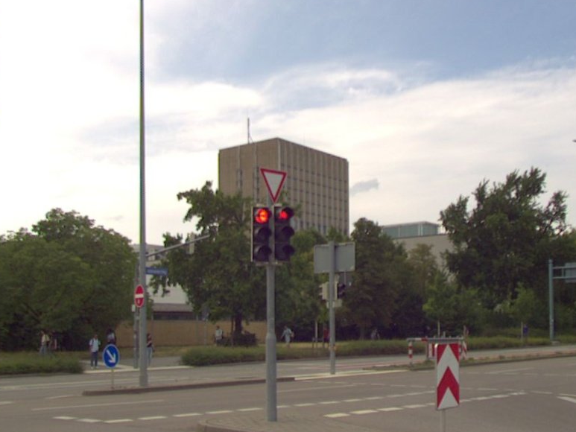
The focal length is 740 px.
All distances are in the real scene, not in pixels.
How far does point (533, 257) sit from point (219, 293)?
42392 mm

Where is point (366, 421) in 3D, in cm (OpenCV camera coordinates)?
(130, 328, 1199)

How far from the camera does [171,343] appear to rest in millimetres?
60856

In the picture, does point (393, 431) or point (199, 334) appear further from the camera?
point (199, 334)

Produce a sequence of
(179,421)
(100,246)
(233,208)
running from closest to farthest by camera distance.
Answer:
(179,421) < (100,246) < (233,208)

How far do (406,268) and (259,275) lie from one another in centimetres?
3226

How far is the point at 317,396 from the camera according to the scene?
16770 millimetres

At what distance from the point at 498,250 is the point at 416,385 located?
63.1 m

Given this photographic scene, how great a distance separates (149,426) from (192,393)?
25.5 feet

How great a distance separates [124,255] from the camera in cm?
3928

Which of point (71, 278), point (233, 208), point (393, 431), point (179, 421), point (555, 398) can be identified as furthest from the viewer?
point (233, 208)

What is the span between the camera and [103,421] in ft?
38.9

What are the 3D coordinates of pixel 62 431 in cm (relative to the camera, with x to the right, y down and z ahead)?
(-336, 311, 1076)

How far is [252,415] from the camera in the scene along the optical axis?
1259cm

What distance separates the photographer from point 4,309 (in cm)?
3767

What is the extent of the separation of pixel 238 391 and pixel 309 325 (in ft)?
180

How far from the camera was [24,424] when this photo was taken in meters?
11.5

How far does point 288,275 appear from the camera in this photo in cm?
5385

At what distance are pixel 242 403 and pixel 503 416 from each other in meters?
5.31

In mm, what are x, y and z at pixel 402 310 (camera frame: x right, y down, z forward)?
(12314, 9954, 79276)

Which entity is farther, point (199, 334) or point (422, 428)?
point (199, 334)

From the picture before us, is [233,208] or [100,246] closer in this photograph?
[100,246]

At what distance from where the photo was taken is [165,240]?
50.8 metres
